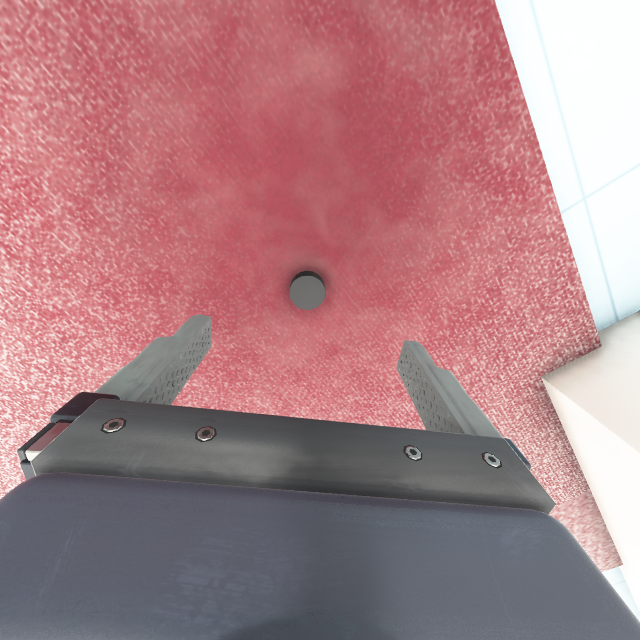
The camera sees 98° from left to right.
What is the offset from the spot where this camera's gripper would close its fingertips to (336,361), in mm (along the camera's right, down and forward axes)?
(28, 38, 186)

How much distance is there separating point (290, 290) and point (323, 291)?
0.113ft

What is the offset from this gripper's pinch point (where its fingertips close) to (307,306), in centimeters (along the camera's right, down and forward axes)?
(-0.6, -2.8, 13.4)

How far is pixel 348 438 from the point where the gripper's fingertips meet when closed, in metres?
0.10

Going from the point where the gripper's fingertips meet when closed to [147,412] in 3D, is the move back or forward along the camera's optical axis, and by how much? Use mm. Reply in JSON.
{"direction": "back", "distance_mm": 94}

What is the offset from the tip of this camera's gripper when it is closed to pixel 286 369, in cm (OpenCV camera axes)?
(-3.5, 4.9, 18.9)

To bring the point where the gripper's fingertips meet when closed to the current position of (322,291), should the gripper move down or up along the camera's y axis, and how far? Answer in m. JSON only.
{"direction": "up", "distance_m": 0.043}

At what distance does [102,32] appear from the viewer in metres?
0.22

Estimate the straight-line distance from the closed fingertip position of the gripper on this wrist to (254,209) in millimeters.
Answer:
176

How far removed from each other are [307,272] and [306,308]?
38 mm

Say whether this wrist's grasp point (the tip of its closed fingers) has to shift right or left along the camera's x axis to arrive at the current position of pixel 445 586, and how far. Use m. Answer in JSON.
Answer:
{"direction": "right", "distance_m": 0.027}

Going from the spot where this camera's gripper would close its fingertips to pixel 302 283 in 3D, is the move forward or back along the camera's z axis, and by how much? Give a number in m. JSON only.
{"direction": "forward", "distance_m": 0.124}

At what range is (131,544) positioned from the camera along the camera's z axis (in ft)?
0.14

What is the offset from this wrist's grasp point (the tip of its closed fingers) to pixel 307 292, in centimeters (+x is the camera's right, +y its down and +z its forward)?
(-0.6, -4.2, 12.8)

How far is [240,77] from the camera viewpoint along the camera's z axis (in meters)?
0.23

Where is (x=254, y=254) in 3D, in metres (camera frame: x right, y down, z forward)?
(-0.069, -0.069, 0.293)

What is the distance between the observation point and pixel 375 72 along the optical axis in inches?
9.28

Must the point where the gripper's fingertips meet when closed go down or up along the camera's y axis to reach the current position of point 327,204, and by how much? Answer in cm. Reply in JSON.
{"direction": "up", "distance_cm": 12.8}

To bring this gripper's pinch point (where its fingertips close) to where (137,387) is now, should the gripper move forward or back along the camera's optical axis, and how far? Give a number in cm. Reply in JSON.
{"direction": "back", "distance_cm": 6.8}
